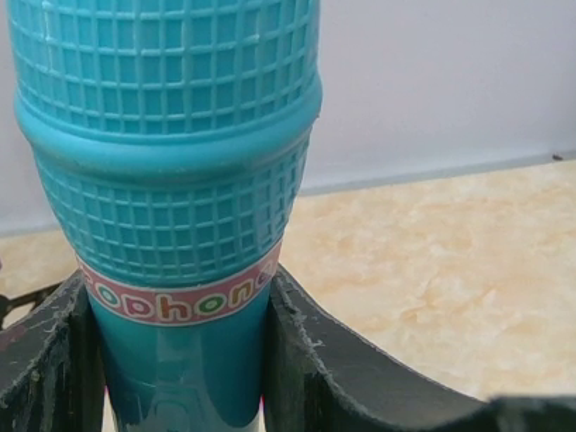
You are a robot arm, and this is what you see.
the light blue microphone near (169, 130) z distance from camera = 7.1 cm
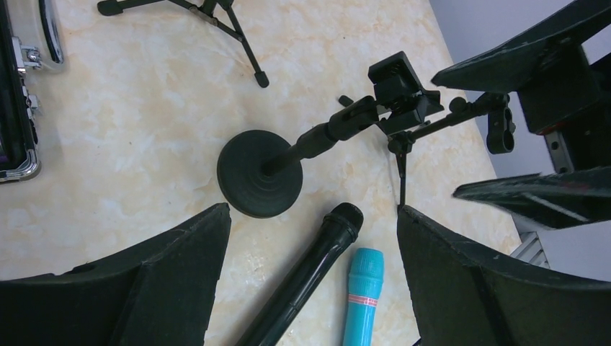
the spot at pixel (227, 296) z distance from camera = 33.4 cm
